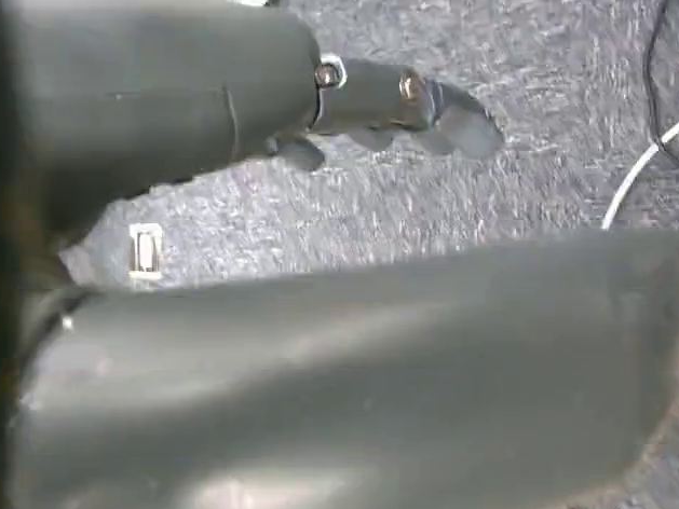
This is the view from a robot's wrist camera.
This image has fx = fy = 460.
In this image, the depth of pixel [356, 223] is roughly 0.580 metres.
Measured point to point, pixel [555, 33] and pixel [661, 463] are 0.411 metres apart.
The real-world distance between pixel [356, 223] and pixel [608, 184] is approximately 0.283 metres.
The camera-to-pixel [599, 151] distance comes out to 0.417 metres.
